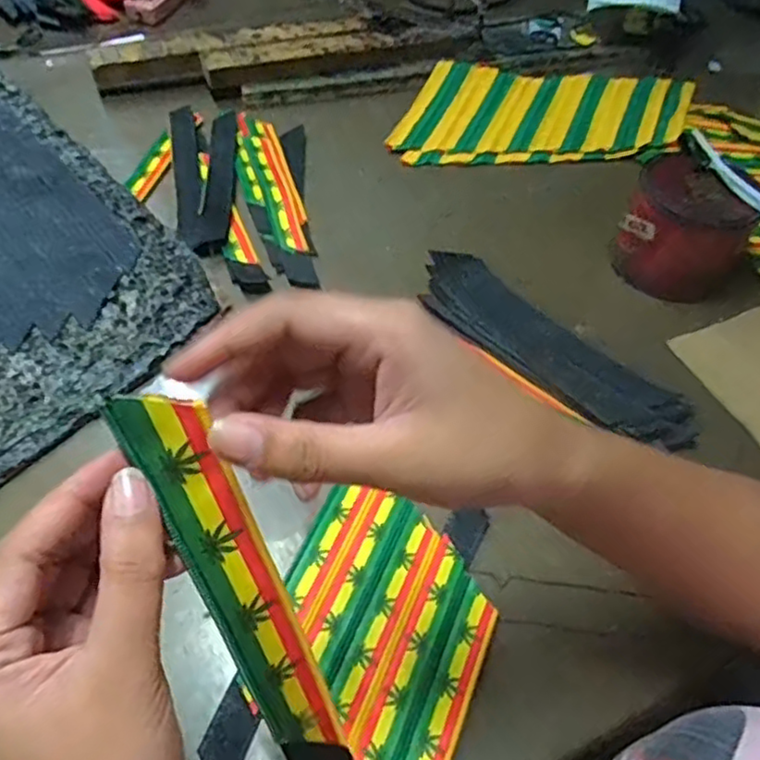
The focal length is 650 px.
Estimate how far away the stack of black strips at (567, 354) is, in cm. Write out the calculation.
Opposite edges: (425, 265), (694, 448)
True size ~ 26.3 cm
Size in pixels = sqrt((694 - 425)**2 + (448 - 265)**2) = 325 px
Depth = focal length * true size / size in pixels = 650 * 26.3 / 325 = 52.6 cm
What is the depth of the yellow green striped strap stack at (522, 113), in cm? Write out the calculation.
Opposite edges: (405, 113), (689, 109)
True size ~ 32.9 cm
Size in pixels = sqrt((689 - 405)**2 + (113 - 109)**2) = 284 px
Depth = focal length * true size / size in pixels = 650 * 32.9 / 284 = 75.3 cm
